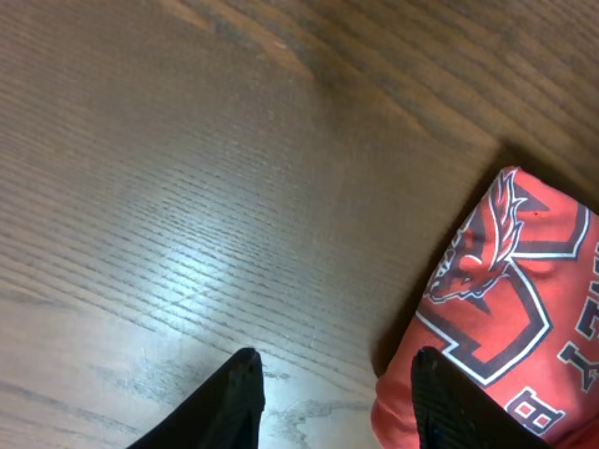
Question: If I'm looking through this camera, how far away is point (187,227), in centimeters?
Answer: Approximately 25.1cm.

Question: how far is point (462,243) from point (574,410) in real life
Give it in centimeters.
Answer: Approximately 11.8cm.

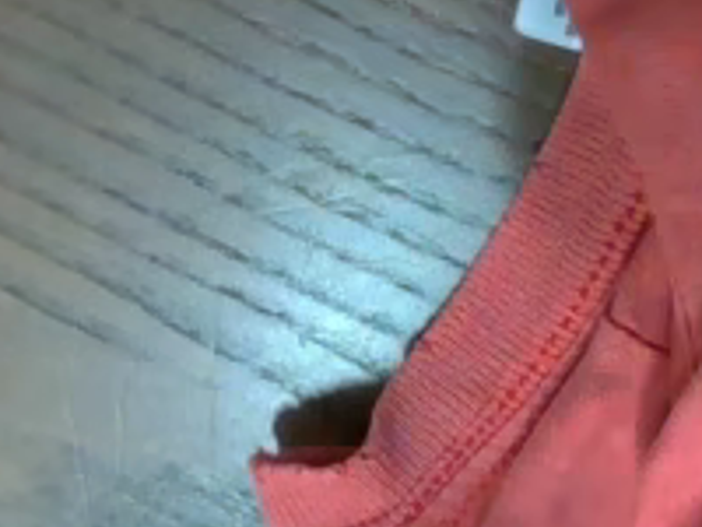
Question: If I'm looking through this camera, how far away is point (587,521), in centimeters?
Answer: Approximately 16.5cm.

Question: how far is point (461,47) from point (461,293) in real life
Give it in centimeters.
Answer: Approximately 3.6cm.

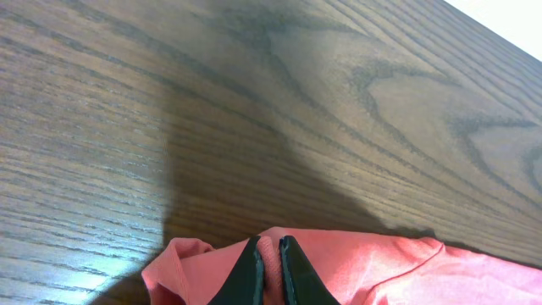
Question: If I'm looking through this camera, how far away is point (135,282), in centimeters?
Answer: Approximately 16.0cm.

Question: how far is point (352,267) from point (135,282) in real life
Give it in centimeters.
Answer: Approximately 14.2cm.

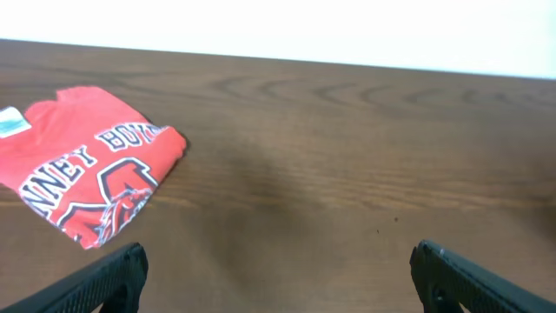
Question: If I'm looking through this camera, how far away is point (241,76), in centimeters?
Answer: Approximately 57.0cm.

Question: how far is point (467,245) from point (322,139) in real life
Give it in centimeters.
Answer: Approximately 27.3cm.

